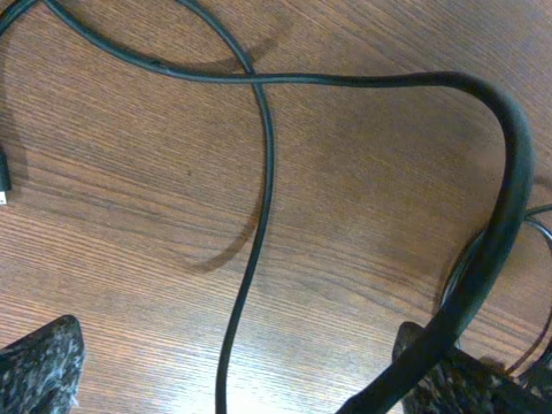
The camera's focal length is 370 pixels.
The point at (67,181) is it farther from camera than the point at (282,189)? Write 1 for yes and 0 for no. 0
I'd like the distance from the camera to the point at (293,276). About 26.5 centimetres
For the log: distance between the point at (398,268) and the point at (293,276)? About 9.0 centimetres
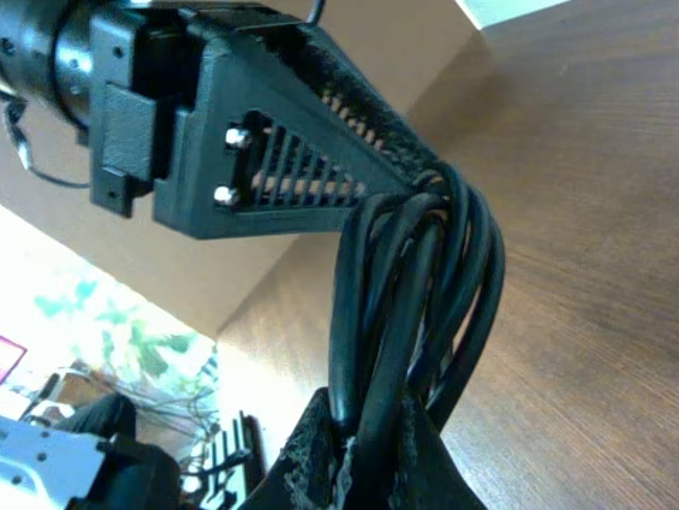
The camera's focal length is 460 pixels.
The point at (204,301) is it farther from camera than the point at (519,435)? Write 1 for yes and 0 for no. 1
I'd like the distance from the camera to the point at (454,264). About 10.8 centimetres
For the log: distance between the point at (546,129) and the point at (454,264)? About 45.9 centimetres
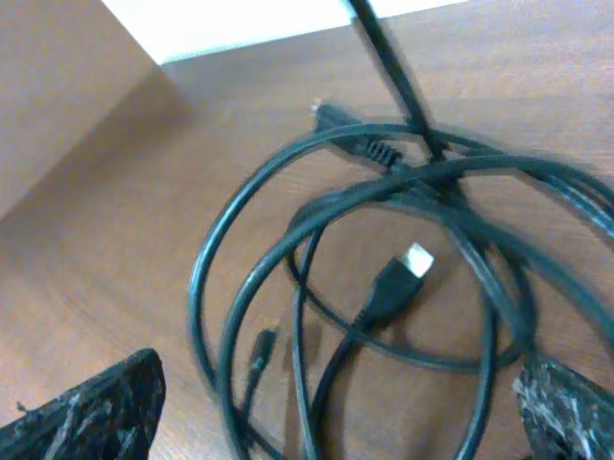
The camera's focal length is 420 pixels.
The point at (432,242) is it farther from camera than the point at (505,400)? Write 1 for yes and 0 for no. 1
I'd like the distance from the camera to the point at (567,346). About 16.3 centimetres
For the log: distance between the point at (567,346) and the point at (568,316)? About 1.4 centimetres
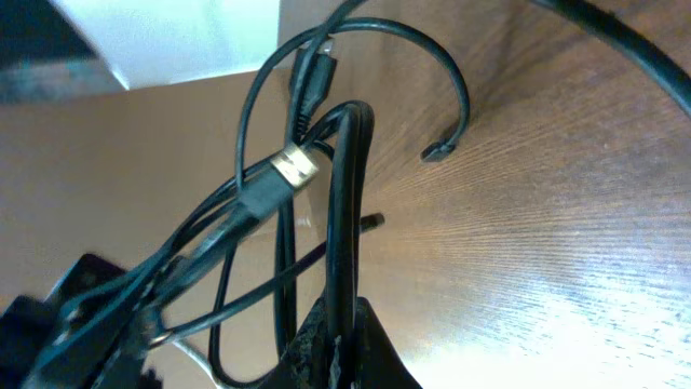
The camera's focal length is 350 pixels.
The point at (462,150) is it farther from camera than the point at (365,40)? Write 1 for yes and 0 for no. 0
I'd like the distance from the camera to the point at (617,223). About 13.7 centimetres
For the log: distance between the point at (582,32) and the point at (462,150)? About 9.8 centimetres
